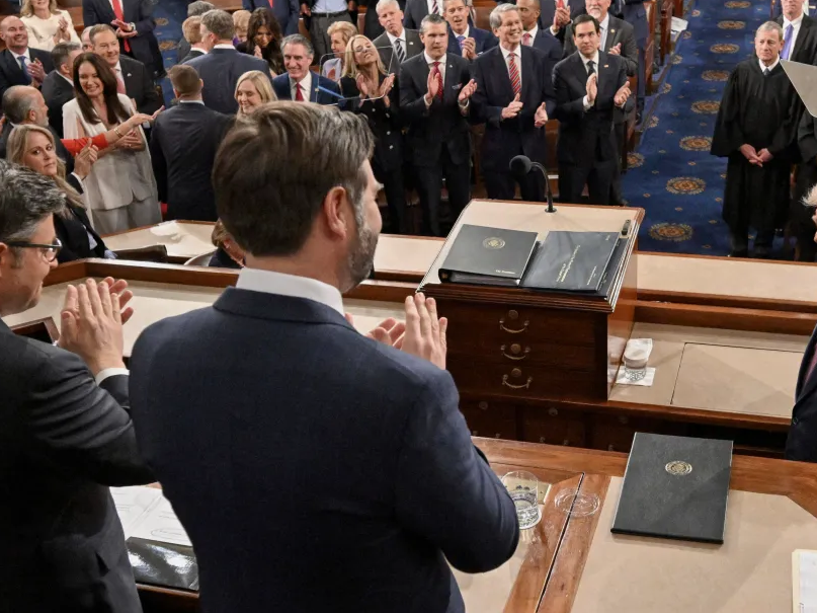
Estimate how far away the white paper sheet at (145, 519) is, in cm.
228.1
